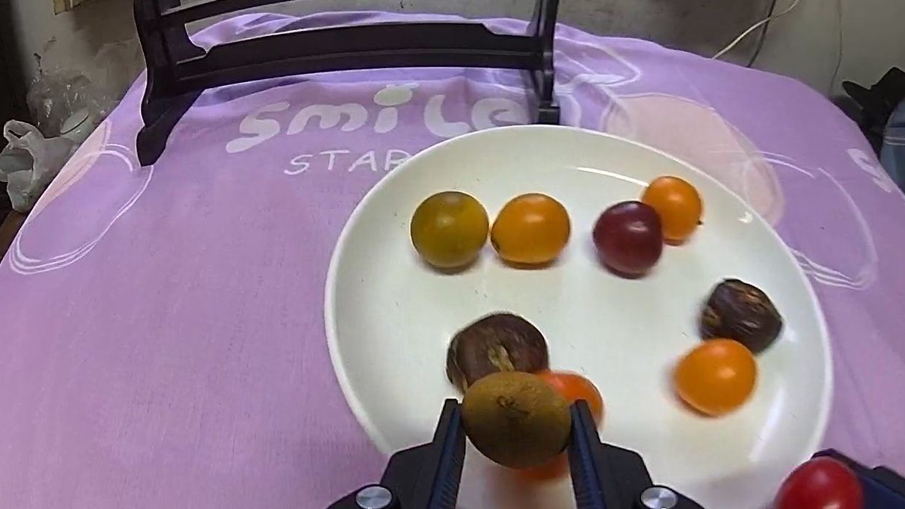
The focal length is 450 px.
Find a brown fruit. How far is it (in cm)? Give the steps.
Position in the image: (514, 417)
Endpoints: (463, 420), (570, 420)
Size in the image = 570 - 463 = 107 px
Physical size: about 2.7 cm
Depth = focal length * physical size / size in the image = 450 * 2.7 / 107 = 11.4 cm
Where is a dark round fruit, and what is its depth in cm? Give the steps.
Position in the image: (628, 232)
Endpoints: (622, 202), (634, 275)
Size in the image = sqrt((634 - 622)^2 + (275 - 202)^2) = 74 px
Physical size: about 3.9 cm
Depth = focal length * physical size / size in the image = 450 * 3.9 / 74 = 23.7 cm
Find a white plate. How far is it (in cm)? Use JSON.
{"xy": [392, 315], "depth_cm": 20.7}
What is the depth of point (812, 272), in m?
0.268
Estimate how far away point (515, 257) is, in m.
0.227
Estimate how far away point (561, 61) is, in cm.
40.1
